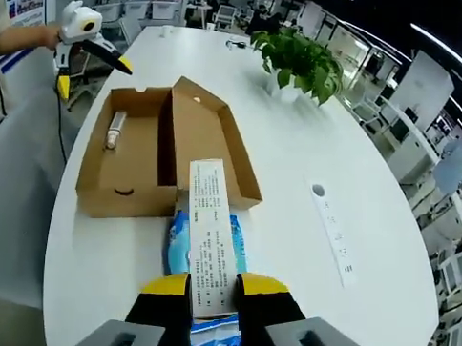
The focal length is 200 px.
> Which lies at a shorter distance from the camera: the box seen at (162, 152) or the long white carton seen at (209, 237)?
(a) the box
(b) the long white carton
(b) the long white carton
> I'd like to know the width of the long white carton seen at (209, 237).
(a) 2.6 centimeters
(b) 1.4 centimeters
(a) 2.6 centimeters
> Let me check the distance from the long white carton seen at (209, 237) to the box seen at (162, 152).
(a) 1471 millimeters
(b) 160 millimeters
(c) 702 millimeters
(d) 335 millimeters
(d) 335 millimeters
